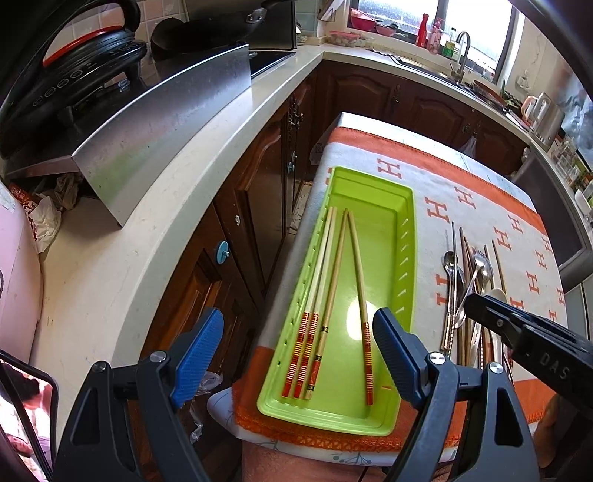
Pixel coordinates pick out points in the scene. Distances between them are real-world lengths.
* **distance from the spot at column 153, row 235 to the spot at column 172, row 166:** 4 in
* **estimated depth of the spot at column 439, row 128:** 30 in
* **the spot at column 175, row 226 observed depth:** 7 in
